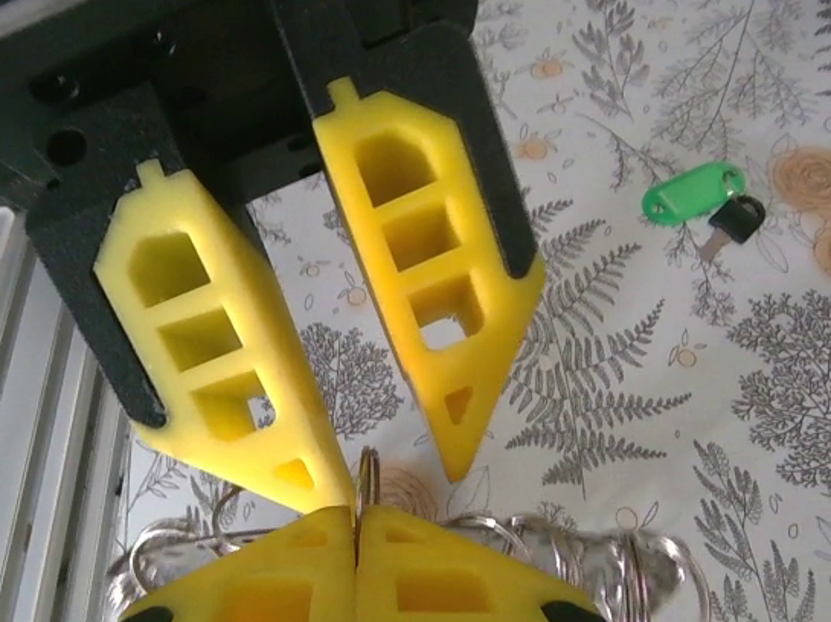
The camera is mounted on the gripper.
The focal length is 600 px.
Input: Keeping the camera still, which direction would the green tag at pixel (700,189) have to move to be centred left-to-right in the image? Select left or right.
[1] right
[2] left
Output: 2
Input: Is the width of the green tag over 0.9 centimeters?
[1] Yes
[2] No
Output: 1
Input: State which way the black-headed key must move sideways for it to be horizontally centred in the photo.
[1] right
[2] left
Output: 2
